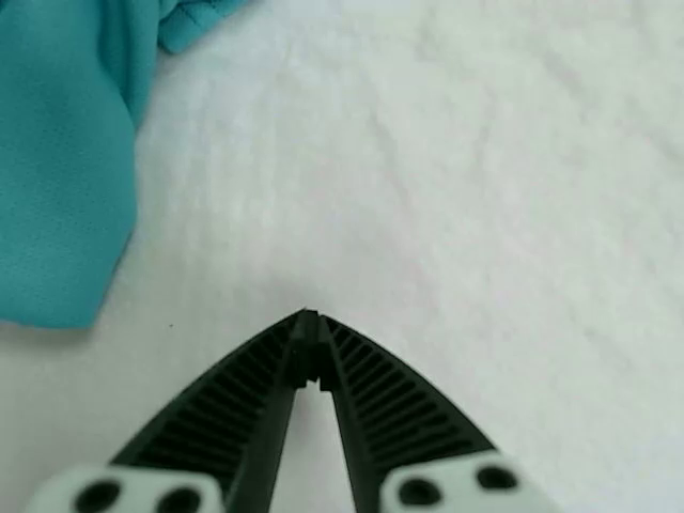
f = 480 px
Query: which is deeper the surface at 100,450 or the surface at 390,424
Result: the surface at 100,450
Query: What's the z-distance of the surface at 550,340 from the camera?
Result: 5.2 inches
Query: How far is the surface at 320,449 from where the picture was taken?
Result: 5.5 inches
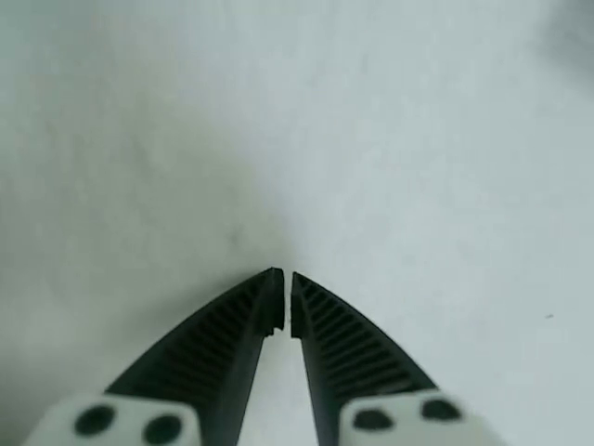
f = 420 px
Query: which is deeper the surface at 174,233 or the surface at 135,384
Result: the surface at 174,233
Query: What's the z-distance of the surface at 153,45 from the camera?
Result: 4.6 inches
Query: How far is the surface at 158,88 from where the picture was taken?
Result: 4.7 inches
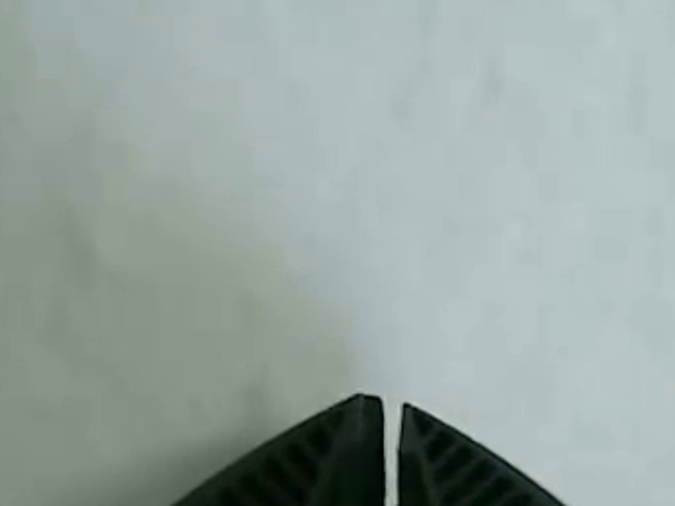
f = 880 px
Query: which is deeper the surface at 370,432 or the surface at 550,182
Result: the surface at 550,182
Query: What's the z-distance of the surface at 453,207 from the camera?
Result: 5.6 inches
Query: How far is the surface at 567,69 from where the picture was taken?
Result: 5.8 inches
